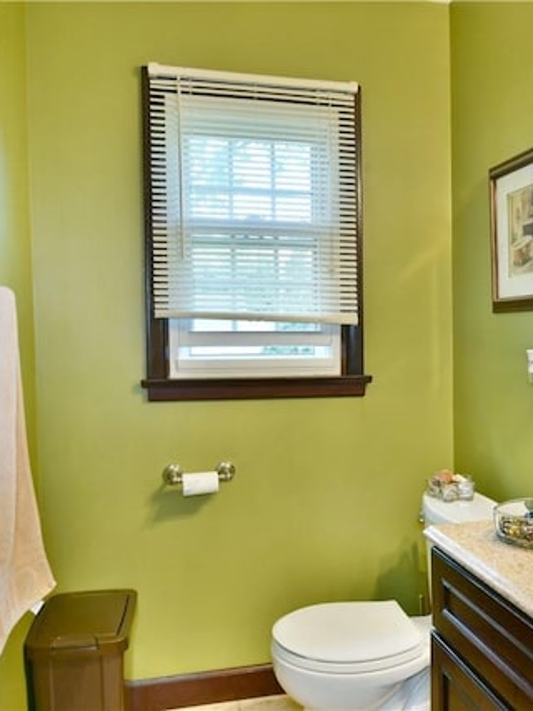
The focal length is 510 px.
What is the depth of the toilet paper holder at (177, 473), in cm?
191.6
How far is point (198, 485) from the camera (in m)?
1.879
